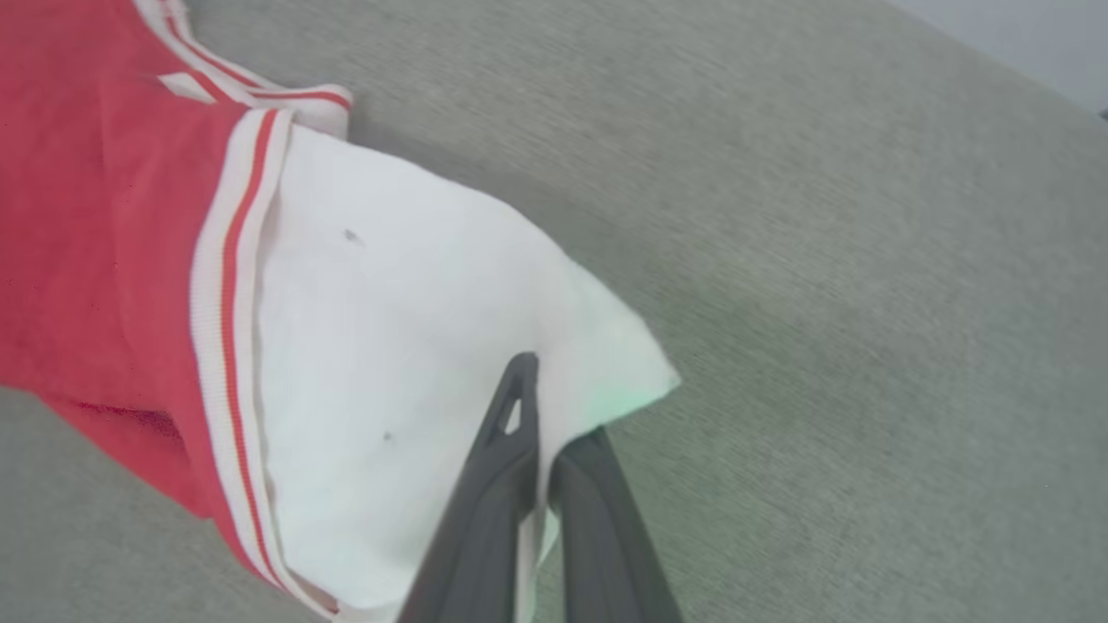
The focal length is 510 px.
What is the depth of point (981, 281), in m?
0.201
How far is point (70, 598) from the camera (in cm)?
17.8
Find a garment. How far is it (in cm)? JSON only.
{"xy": [258, 300], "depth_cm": 13.7}
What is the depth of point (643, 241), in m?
0.195
